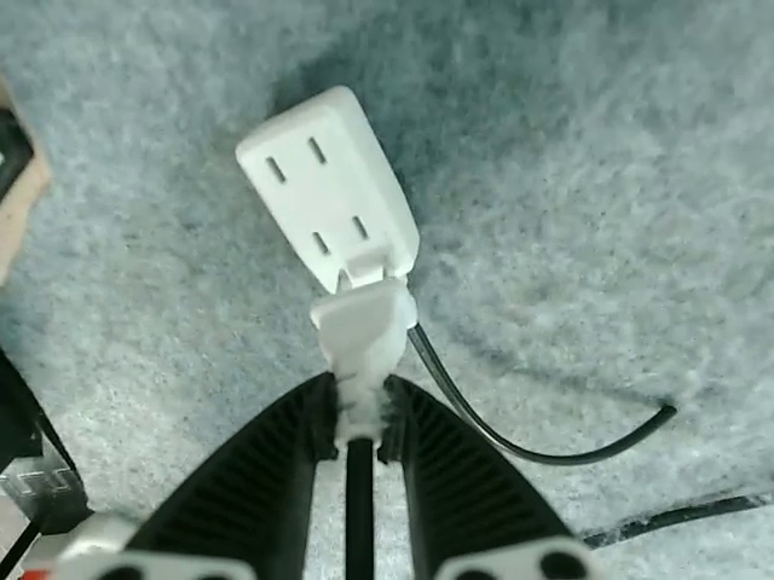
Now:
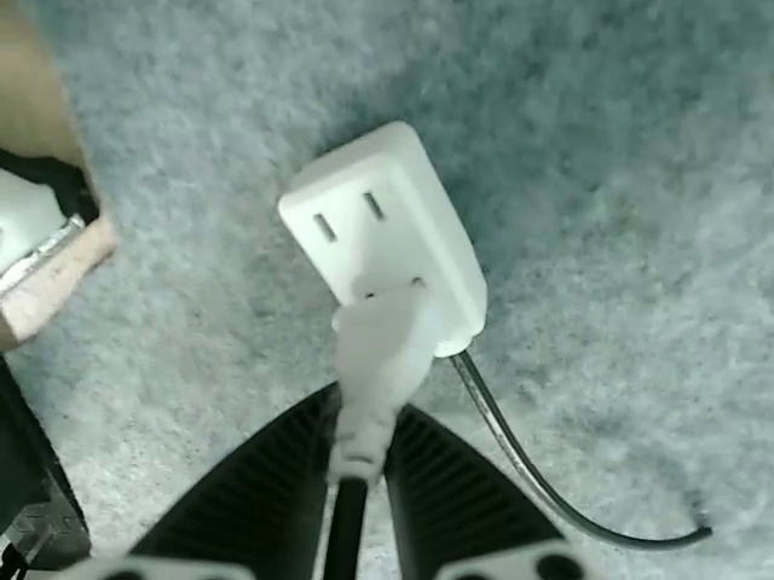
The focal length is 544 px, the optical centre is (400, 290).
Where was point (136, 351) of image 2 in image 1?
[89, 284]
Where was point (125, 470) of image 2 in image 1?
[104, 414]
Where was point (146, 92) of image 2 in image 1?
[49, 22]
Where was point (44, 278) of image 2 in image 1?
[1, 226]
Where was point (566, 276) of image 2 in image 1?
[452, 139]
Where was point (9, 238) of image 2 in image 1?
out of view
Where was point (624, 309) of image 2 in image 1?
[514, 166]
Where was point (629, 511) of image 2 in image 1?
[579, 387]
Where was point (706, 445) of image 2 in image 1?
[633, 301]
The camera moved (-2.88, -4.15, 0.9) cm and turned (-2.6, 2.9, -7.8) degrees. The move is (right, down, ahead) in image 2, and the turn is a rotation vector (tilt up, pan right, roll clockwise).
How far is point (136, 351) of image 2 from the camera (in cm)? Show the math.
Same point in image 1: (89, 284)
Lens distortion: small
Corrected for the turn = (89, 284) rotated by (2.6, -2.9, 7.8) degrees = (56, 213)
Parallax in y = 213 - 351 = -138 px
Pixels from centre = 213 - 290 = -77 px
Depth = (focal length × move down - pixels from centre × move ahead) / parallax = (544 × (-4.15) - (-77) × 0.9) / (-138) = (-2257.6 - (-69.3)) / (-138) = -2188.3 / (-138) = 15.9 cm
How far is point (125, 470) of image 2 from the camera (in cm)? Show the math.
Same point in image 1: (104, 414)
Lens distortion: small
Corrected for the turn = (104, 414) rotated by (2.6, -2.9, 7.8) degrees = (57, 348)
Parallax in y = 348 - 470 = -122 px
Pixels from centre = 348 - 290 = 58 px
Depth = (focal length × move down - pixels from centre × move ahead) / parallax = (544 × (-4.15) - 58 × 0.9) / (-122) = (-2257.6 - 52.2) / (-122) = -2309.8 / (-122) = 18.9 cm
